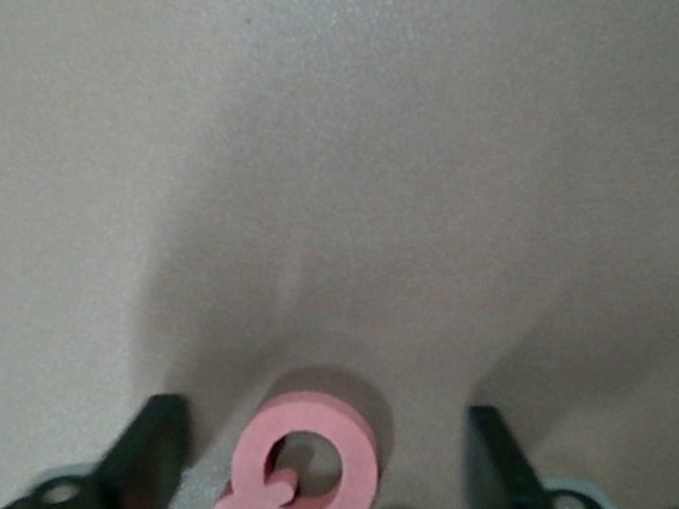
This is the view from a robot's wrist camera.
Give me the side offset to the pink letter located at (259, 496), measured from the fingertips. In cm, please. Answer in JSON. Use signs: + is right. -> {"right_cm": -1.3}
